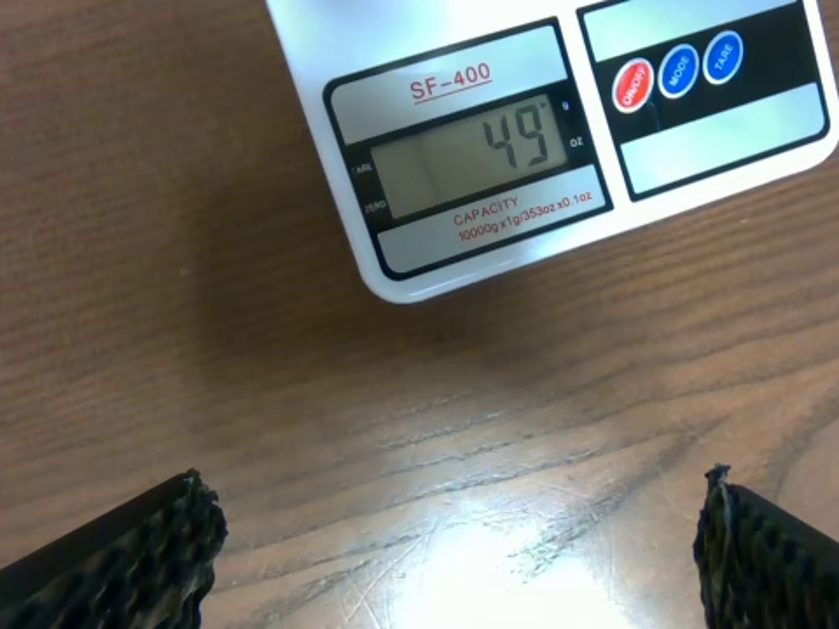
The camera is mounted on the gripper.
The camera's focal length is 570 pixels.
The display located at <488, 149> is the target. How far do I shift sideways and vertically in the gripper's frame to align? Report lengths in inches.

Right: 0.3 inches; up: 1.8 inches.

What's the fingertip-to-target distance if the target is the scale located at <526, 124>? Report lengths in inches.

4.2 inches.

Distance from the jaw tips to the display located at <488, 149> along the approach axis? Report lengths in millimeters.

87 millimeters.

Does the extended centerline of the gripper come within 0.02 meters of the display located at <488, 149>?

Nope.

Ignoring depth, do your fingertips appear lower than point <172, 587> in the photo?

Nope.

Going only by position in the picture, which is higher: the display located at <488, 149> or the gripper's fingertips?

The display located at <488, 149>.

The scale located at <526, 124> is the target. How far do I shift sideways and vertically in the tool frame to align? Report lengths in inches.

Right: 0.7 inches; up: 2.0 inches.

